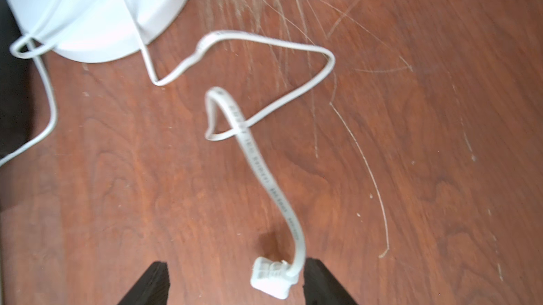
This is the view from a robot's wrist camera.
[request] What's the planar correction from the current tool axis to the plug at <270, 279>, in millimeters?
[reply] right by 19 and down by 56
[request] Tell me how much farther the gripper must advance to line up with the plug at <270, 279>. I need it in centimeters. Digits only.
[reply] 3.8
